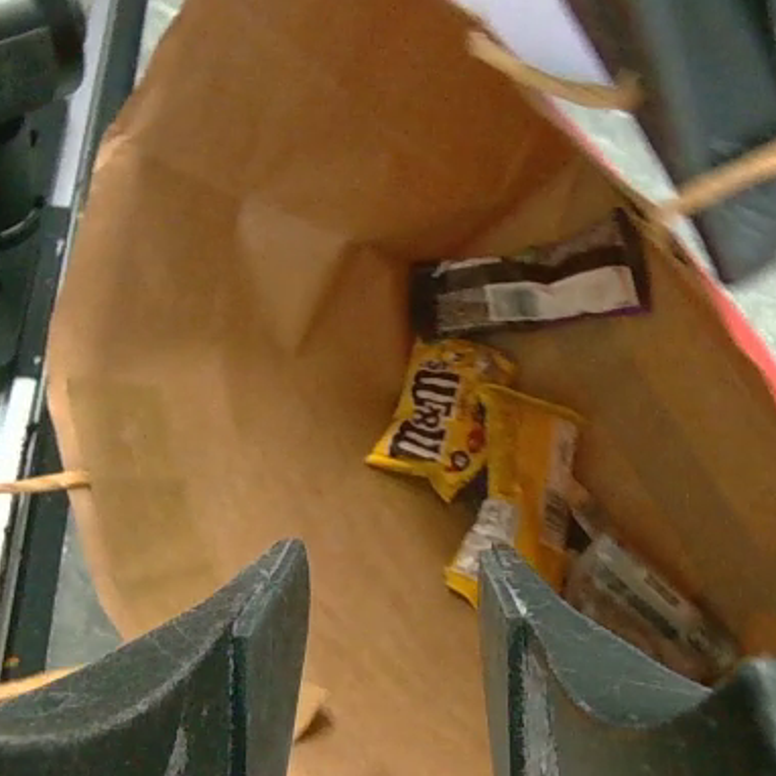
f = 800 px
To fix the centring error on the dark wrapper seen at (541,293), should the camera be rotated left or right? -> right
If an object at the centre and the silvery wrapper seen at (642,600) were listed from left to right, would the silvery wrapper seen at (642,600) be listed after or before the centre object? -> after
